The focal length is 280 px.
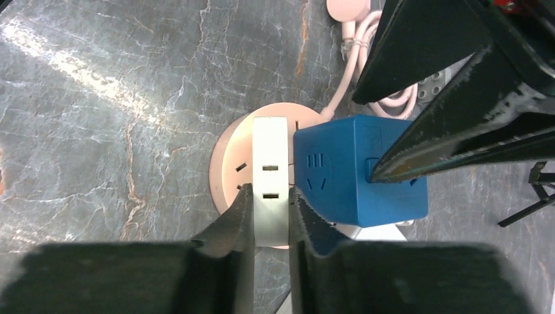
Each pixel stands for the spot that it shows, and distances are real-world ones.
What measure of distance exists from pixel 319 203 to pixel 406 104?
188mm

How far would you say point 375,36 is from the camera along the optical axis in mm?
148

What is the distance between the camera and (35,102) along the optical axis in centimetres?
15.4

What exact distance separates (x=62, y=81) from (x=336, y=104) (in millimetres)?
190

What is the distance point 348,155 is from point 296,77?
0.371 ft

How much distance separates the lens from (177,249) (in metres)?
0.034

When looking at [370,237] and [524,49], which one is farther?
[370,237]

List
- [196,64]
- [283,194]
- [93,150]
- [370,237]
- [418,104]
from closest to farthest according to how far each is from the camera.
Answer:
[283,194]
[93,150]
[196,64]
[370,237]
[418,104]

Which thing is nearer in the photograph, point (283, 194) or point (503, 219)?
point (283, 194)

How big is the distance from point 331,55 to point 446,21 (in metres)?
0.132

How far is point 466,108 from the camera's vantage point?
84 mm

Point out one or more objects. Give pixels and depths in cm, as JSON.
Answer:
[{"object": "round pink socket", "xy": [230, 171], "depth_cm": 17.3}, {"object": "blue cube adapter", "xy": [347, 177], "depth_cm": 14.7}, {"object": "flat white plug", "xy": [269, 164], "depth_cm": 13.1}]

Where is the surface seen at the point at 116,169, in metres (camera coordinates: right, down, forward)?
(-0.097, 0.007, 0.170)

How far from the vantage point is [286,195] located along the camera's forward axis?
13.0 centimetres

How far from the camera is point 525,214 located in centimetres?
36.5

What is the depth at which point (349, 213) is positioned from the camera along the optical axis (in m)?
0.146

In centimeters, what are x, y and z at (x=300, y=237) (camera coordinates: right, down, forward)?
(0.7, 2.3, 8.1)

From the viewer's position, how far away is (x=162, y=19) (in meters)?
0.188
